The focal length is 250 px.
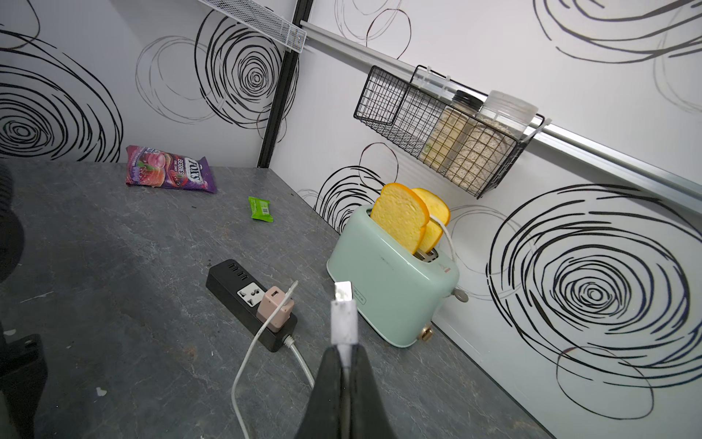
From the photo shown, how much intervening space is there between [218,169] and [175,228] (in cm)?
28.5

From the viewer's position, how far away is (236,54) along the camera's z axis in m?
0.67

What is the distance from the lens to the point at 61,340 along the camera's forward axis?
0.891 feet

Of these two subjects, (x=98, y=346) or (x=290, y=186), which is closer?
(x=98, y=346)

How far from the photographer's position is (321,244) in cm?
62.5

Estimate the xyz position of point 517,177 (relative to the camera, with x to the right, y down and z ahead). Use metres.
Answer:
(0.331, -0.072, 0.468)

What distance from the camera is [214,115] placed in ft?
2.32

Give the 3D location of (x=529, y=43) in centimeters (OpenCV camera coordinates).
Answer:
(32.4, -28.5, 42.8)

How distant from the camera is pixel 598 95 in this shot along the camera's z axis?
38.5cm

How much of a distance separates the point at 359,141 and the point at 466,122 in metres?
0.35

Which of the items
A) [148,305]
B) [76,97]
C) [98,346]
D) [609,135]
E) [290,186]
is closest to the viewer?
[98,346]

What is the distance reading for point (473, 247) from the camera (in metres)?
0.53

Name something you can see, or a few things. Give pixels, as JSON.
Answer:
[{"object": "white cable", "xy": [342, 311]}]

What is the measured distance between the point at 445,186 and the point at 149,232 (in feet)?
1.94

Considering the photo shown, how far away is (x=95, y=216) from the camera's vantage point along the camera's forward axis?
1.356 feet

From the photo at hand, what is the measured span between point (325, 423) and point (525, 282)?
22.03 inches

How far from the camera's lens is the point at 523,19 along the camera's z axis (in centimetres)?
42.9

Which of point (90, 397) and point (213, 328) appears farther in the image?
point (213, 328)
